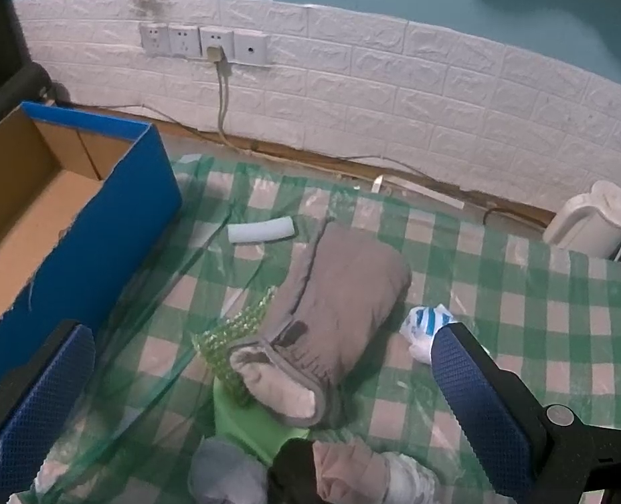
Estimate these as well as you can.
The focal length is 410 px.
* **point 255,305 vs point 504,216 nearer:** point 255,305
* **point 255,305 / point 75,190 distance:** 27.6 centimeters
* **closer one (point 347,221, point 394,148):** point 347,221
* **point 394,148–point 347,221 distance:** 54.7 centimeters
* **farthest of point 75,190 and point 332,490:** point 75,190
